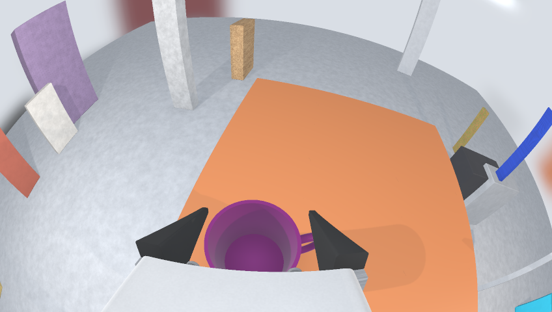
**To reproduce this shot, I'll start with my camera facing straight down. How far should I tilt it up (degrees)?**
~40°

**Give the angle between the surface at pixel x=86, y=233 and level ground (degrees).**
~0°

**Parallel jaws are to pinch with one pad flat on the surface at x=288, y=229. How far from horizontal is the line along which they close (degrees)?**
~1°

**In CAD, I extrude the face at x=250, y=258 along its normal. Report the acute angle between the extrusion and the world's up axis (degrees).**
~0°

